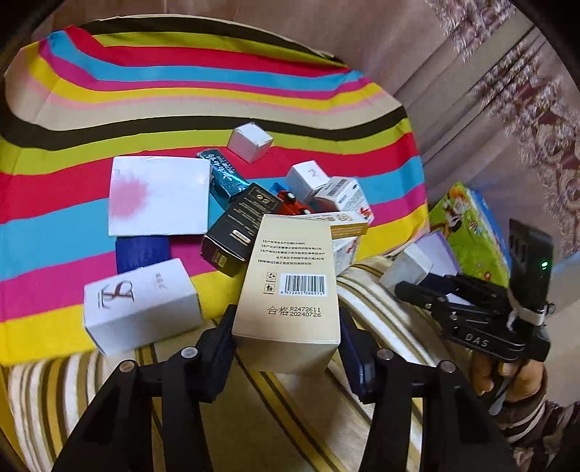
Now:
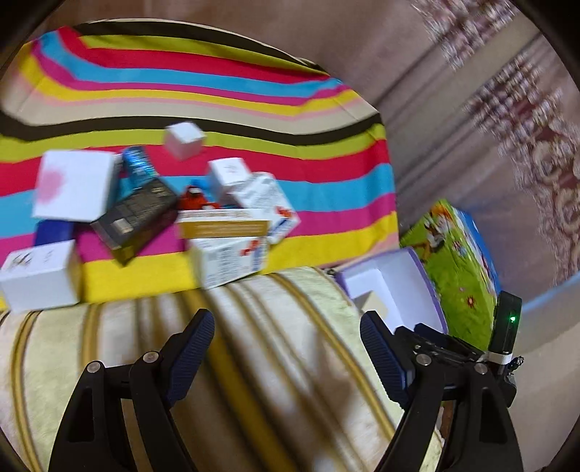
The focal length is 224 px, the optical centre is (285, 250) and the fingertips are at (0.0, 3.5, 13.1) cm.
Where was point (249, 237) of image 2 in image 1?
[353, 237]
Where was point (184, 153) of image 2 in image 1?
[254, 156]
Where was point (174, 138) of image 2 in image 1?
[246, 142]
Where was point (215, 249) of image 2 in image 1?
[335, 251]
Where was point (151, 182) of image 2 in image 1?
[249, 189]
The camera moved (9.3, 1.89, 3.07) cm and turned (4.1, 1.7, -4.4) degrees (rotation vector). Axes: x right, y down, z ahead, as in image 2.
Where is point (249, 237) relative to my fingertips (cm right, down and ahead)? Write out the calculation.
Match in image 1: (353, 237)
Lens distortion: small
With the camera's turn undone = (353, 237) rotated by (-4.1, -1.7, 4.4) degrees = (346, 258)
Disparity in x = 346 − 249 = 97 px
Pixels from centre = 346 − 285 = 61 px
Depth = (focal length × move right − pixels from centre × move ahead) / disparity = (224 × 9.3 − 61 × 3.07) / 97 = (2083.2 − 187.27) / 97 = 1895.93 / 97 = 19.5 cm
Right of the camera = (x − centre x) × depth / focal length = (249 − 285) × 19.5 / 224 = -3.1 cm
Down from the camera = (y − centre y) × depth / focal length = (237 − 250) × 19.5 / 224 = -1.1 cm
From the fingertips = (right, down, depth) − fingertips = (-3.1, -1.1, 19.5) − (0.0, 3.5, 13.1) = (-3.1, -4.6, 6.4) cm
If I closed now, would that point be between the fingertips? no
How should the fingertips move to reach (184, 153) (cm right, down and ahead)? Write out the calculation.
Match in image 1: (254, 156)
Lens distortion: too large to triangulate
Depth ≈ 25.0 cm
Right of the camera ≈ -13.2 cm
Down from the camera ≈ -12.6 cm
From the fingertips = (right, down, depth) − fingertips = (-13.2, -12.6, 25.0) − (0.0, 3.5, 13.1) = (-13.2, -16.1, 11.9) cm
If I closed now, would that point be between the fingertips? no
